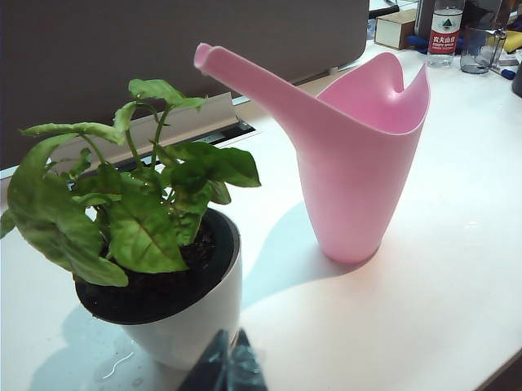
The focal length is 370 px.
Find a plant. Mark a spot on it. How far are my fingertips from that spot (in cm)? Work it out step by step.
Where the fingertips would meet: pixel (231, 344), depth ~ 9.5 cm
Plant: pixel (149, 211), depth ~ 22.8 cm
Ahead = object depth - fingertip depth = 22.8 - 9.5 = 13.3 cm
Right of the fingertips ~ -6.3 cm
Down from the fingertips ~ -2.9 cm
Distance = sqrt(ahead**2 + right**2 + down**2) = sqrt(13.3**2 + (-6.3)**2 + (-2.9)**2) = 15.0 cm
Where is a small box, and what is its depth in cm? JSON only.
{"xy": [395, 26], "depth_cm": 106.2}
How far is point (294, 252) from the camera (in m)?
0.483
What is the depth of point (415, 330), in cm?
38.1
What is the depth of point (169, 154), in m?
0.277
